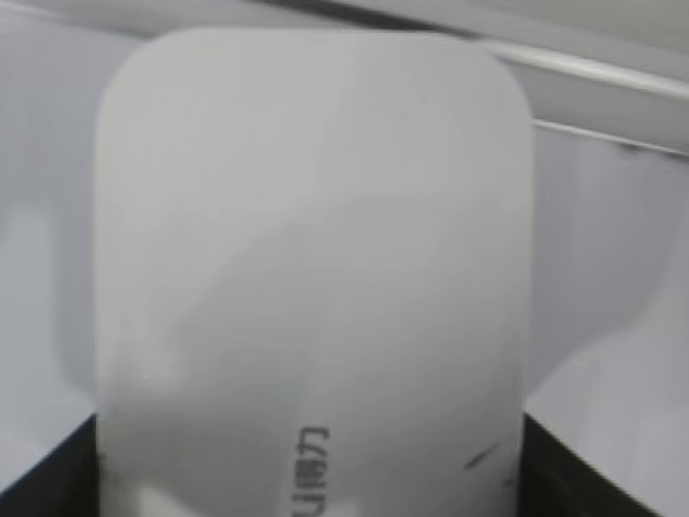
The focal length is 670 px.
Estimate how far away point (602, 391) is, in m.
0.137
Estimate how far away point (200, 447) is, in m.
0.098
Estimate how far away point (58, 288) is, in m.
0.123
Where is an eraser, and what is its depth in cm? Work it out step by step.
Location: (308, 316)
Opposite edges: (96, 343), (528, 343)
Size in the image = 528 - 96 = 432 px
Actual size ≈ 6.3 cm
Depth = focal length * actual size / size in the image = 670 * 6.3 / 432 = 9.8 cm
